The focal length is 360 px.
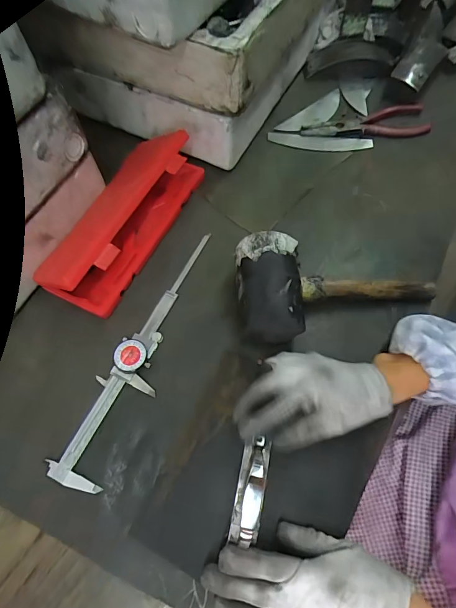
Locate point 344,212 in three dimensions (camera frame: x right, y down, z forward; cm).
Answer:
(16.1, -12.7, 50.3)

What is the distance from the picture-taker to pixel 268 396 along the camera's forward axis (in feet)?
1.149

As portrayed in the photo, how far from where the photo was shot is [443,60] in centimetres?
60.2

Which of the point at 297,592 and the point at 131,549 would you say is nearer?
the point at 297,592

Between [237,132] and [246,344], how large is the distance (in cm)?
28.0

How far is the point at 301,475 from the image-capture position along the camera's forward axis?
360 mm

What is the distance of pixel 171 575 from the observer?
332 mm

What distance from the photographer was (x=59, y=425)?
0.393 meters

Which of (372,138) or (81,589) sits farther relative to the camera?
(372,138)

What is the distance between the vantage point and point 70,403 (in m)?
0.403

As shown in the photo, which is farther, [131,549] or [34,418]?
[34,418]

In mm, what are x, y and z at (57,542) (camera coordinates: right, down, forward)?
(-163, 228, 348)

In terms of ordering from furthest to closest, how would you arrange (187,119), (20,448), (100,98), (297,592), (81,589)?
(100,98) → (187,119) → (20,448) → (81,589) → (297,592)

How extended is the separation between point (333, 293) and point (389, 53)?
0.489 m

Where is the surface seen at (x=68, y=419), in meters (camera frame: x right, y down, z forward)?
(-0.174, 0.126, 0.397)

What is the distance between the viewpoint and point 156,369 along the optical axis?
1.342 ft

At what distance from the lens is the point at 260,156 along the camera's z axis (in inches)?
21.32

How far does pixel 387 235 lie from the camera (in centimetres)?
48.4

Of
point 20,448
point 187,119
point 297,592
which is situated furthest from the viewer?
point 187,119

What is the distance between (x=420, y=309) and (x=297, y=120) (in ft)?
1.119

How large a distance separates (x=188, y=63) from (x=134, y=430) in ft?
1.332

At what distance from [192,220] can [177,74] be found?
16.9 cm

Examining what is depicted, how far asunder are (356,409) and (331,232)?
243mm
